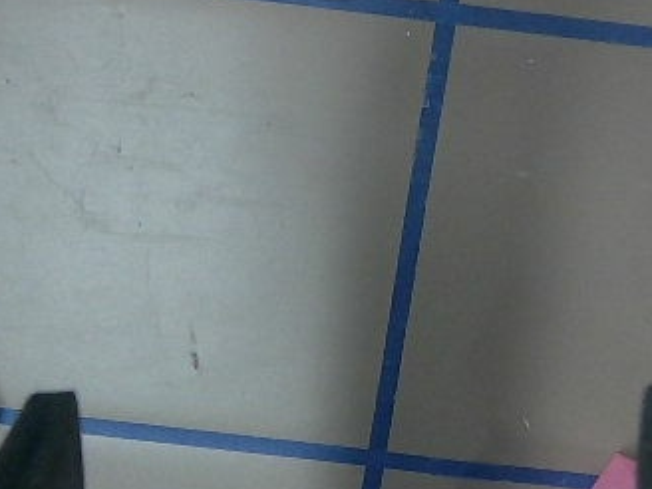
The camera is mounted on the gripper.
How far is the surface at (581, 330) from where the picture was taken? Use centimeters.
48.7 cm

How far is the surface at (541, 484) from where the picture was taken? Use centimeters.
51.3 cm

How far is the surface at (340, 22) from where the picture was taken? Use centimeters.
44.0 cm

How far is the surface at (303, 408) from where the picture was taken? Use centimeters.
49.8 cm

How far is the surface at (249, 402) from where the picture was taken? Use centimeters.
49.7 cm

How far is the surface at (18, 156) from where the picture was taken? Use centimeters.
45.5 cm

